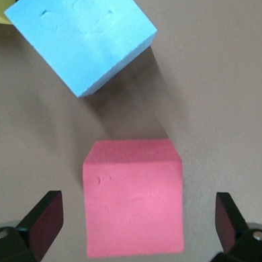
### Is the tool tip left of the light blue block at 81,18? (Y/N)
N

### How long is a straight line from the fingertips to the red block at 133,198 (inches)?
0.4 in

